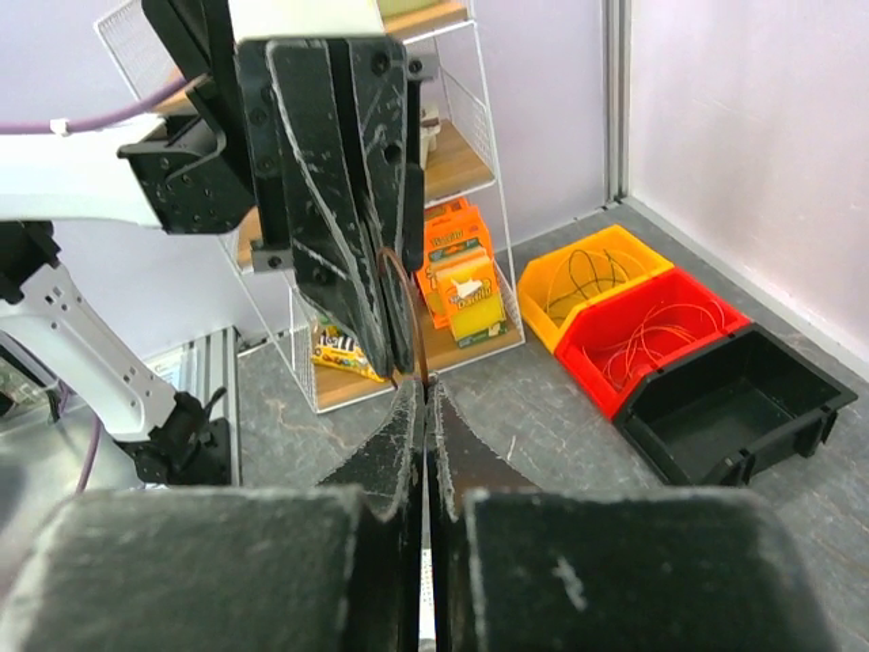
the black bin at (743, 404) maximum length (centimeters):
18.2
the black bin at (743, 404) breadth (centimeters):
12.7
